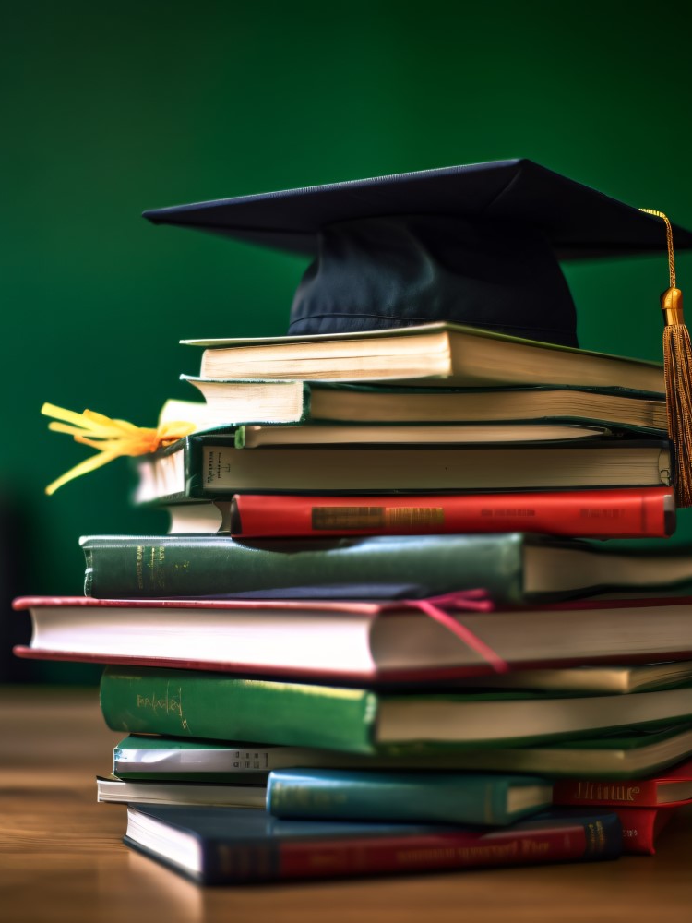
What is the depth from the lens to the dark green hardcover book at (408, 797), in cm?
62.6
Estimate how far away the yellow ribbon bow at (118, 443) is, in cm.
82.6
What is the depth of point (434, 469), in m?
0.727
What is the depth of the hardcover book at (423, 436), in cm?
70.6
